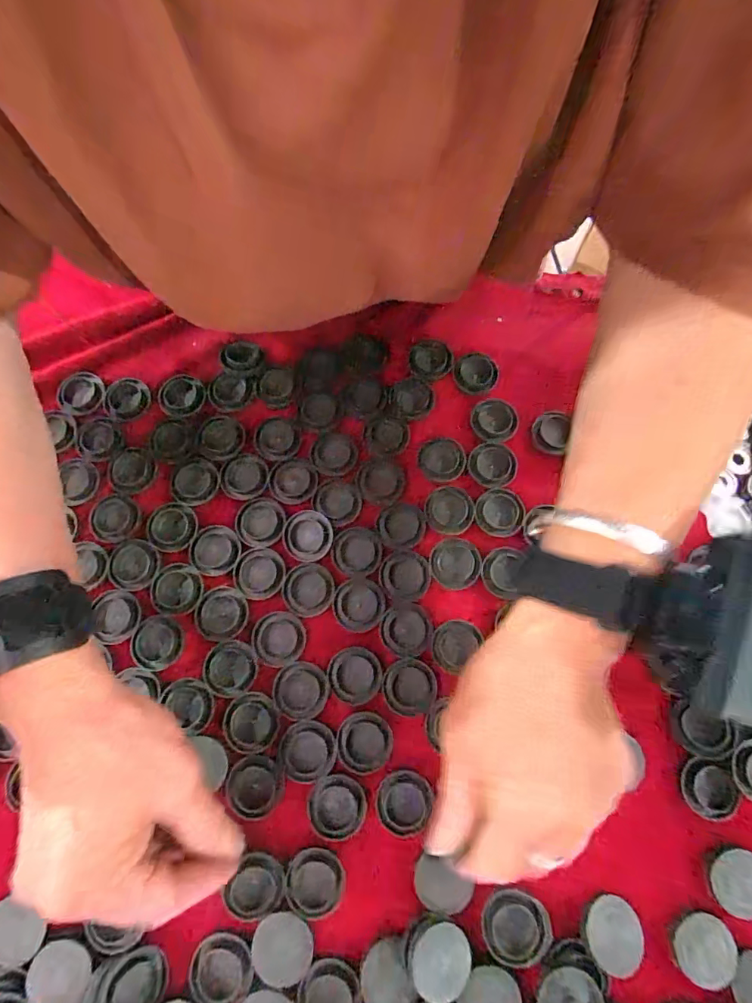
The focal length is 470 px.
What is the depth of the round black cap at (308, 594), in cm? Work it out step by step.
Edge pixels: (309, 563), (308, 617)
Physical size ≈ 3.5 cm
Apparent size = √((309 - 308)² + (617 - 563)²) = 54 px
Distance = focal length × physical size / apparent size = 470 × 3.5 / 54 = 30.5 cm
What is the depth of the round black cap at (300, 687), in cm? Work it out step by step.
Edge pixels: (300, 661), (300, 720)
Physical size ≈ 3.6 cm
Apparent size = 720 - 661 = 59 px
Distance = focal length × physical size / apparent size = 470 × 3.6 / 59 = 28.7 cm
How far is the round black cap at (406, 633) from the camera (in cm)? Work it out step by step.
Edge pixels: (406, 603), (406, 657)
Physical size ≈ 3.4 cm
Apparent size = 657 - 603 = 54 px
Distance = focal length × physical size / apparent size = 470 × 3.4 / 54 = 29.6 cm
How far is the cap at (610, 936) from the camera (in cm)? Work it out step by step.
Edge pixels: (615, 895), (615, 979)
Physical size ≈ 4.5 cm
Apparent size = 979 - 895 = 84 px
Distance = focal length × physical size / apparent size = 470 × 4.5 / 84 = 25.2 cm
